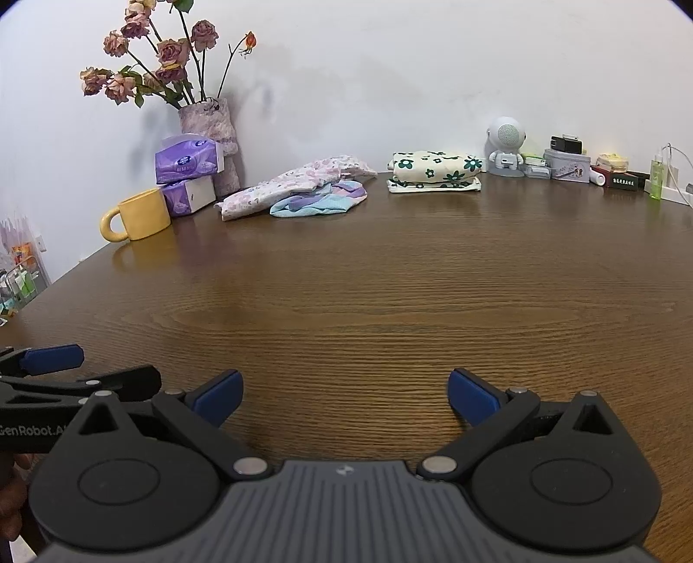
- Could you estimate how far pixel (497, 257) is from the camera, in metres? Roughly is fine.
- 0.28 metres.
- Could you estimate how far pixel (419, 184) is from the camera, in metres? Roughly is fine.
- 0.53 metres.
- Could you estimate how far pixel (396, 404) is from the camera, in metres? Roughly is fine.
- 0.16 metres.
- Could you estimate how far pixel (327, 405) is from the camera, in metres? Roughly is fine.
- 0.16 metres.
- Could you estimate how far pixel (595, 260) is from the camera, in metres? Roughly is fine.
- 0.26 metres.
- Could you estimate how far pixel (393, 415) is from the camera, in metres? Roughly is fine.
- 0.15 metres.
